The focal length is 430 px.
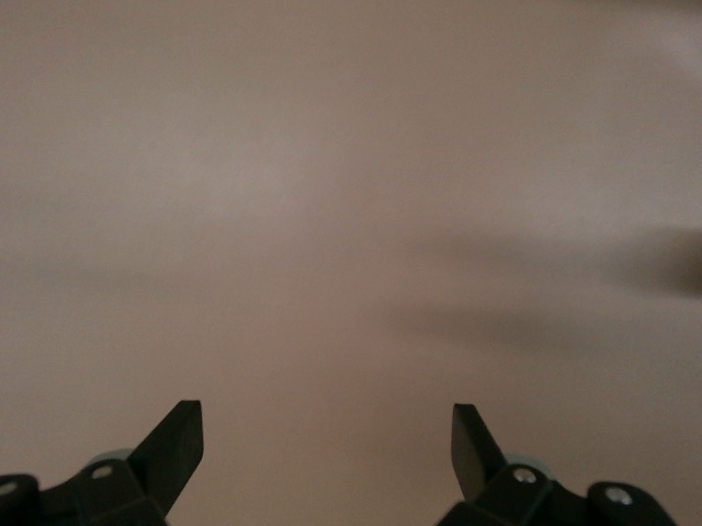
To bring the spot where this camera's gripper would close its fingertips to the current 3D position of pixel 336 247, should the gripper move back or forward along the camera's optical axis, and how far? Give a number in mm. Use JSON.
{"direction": "forward", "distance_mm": 339}

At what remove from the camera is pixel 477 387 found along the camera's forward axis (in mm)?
520

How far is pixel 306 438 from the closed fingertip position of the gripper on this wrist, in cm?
40.4

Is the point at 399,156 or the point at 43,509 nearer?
the point at 43,509

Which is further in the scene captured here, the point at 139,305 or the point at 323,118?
the point at 139,305

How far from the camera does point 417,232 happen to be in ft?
1.637

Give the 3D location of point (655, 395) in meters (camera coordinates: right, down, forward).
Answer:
(0.368, 0.155, 0.514)

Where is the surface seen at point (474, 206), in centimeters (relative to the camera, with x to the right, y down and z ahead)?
(14.0, -7.1, 49.4)

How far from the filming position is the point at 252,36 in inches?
18.78

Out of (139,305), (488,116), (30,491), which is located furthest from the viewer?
(139,305)

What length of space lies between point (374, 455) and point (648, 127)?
1.658ft

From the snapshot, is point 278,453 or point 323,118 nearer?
point 323,118

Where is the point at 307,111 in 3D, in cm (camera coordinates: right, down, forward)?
(-5.3, -18.0, 48.5)

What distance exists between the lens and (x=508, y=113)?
480mm

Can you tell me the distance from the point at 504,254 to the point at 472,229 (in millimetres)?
48

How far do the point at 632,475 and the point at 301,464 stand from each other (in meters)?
0.416

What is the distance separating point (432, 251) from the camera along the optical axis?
0.501m

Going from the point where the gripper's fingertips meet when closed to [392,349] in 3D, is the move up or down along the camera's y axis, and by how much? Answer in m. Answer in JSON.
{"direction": "down", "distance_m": 0.036}

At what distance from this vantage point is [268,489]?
21.46 inches

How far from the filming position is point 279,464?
1.772 feet

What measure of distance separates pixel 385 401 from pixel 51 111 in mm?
528

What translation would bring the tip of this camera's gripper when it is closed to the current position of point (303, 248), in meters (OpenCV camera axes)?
(-0.050, -0.086, 0.341)

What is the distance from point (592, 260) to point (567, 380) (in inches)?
5.89

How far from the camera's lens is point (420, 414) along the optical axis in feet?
1.727

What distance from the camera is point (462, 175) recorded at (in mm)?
490

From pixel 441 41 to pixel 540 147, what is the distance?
16.4 centimetres

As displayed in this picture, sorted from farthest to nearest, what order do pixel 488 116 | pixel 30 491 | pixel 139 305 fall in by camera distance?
pixel 139 305, pixel 488 116, pixel 30 491
